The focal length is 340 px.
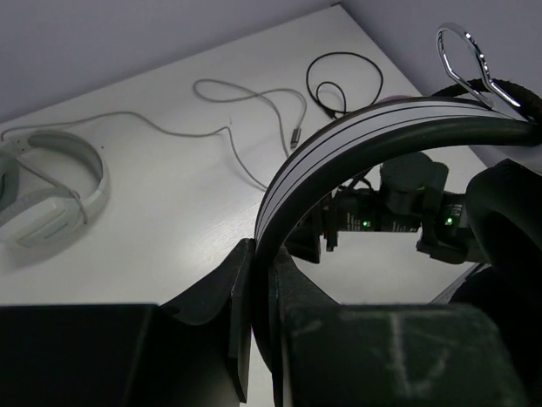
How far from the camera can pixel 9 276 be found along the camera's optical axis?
0.52 m

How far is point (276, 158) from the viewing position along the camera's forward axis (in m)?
0.69

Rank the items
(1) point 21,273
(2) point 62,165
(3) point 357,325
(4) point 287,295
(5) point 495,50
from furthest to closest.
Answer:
(5) point 495,50
(2) point 62,165
(1) point 21,273
(4) point 287,295
(3) point 357,325

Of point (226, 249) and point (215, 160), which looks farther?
point (215, 160)

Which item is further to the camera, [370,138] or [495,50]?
[495,50]

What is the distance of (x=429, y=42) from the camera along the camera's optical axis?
763 mm

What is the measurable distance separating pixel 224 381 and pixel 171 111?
686 millimetres

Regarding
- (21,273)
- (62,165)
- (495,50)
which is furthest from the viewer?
(495,50)

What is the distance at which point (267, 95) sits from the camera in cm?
74.2

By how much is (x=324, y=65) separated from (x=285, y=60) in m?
0.09

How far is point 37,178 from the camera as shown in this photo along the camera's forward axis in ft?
1.92

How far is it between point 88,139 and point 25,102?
0.407 ft

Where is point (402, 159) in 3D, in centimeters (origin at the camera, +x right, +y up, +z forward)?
(14.9, 4.9, 38.5)

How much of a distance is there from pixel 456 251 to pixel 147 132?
1.841ft

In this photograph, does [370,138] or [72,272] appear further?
[72,272]

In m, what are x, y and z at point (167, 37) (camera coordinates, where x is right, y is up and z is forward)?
(-0.207, 0.332, 0.687)

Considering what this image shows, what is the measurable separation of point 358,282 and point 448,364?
0.61 meters

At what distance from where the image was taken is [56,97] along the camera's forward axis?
64.5cm

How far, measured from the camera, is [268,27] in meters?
0.82

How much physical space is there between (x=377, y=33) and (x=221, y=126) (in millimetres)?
494

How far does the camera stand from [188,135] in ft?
2.21

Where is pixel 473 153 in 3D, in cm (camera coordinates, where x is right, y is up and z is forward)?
(46.6, 11.4, 77.4)

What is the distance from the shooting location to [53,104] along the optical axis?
652mm
